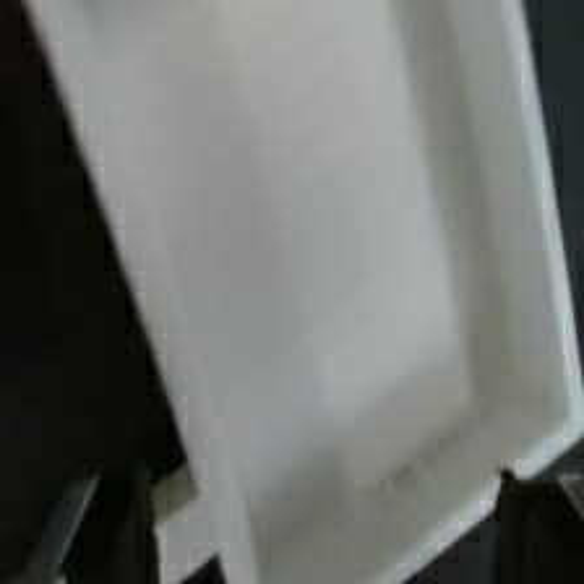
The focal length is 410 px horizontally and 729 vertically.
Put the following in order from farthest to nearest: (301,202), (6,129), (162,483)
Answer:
(162,483) → (6,129) → (301,202)

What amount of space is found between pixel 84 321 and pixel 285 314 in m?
0.11

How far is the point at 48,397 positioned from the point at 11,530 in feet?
0.16

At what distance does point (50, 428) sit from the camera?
0.699 feet

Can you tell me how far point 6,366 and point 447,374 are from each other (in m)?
0.21

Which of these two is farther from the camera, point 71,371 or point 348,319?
point 71,371

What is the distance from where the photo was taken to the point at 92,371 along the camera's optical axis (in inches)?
8.35

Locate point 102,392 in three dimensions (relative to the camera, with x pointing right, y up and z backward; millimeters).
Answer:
(-100, -31, -214)

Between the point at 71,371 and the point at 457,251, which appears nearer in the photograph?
the point at 457,251

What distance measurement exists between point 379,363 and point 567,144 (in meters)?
0.15

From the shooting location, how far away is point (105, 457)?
0.22 metres

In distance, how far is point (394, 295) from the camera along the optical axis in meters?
0.17

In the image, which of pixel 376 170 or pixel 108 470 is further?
pixel 108 470

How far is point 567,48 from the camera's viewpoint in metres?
0.23

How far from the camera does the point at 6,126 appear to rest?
0.19 meters

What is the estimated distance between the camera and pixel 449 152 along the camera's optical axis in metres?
0.16

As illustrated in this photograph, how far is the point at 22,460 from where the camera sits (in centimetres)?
21.3

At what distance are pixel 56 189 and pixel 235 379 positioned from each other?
11.0 cm

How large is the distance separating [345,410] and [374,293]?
0.03 meters

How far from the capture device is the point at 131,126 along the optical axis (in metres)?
0.15

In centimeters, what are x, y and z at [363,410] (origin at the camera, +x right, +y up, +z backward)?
(2.7, -2.8, -16.6)

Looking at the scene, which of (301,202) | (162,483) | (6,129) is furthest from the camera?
(162,483)

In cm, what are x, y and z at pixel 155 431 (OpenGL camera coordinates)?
(-7.5, -4.3, -22.1)
